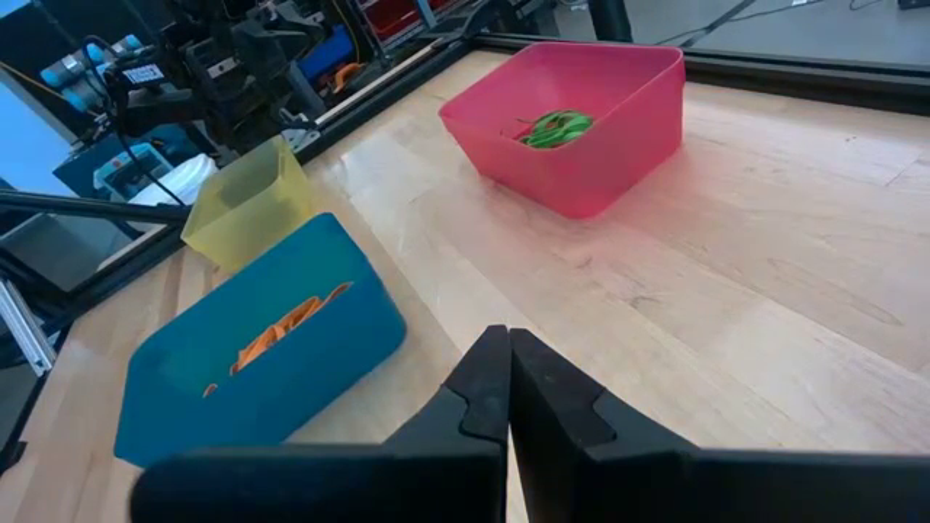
Judging by the image, how wide do you think the blue basket located at (x=263, y=401) is?
=> around 17.7 centimeters
whats closer to the camera the blue basket located at (x=263, y=401) or the yellow basket located at (x=253, y=208)
=> the blue basket
